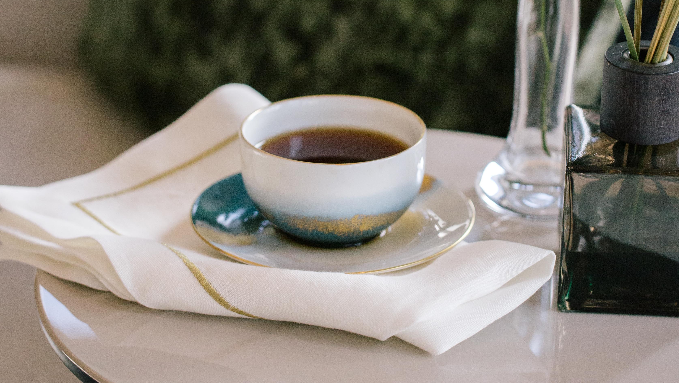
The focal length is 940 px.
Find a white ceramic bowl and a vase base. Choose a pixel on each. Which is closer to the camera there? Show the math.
White ceramic bowl: pixel (332, 185), depth: about 47.5 cm
Vase base: pixel (517, 195), depth: about 58.1 cm
Depths: 47.5 < 58.1
Closer: white ceramic bowl
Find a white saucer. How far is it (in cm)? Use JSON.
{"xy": [371, 257], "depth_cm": 49.3}
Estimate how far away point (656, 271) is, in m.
0.459
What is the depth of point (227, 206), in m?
0.536
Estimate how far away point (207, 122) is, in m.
0.633
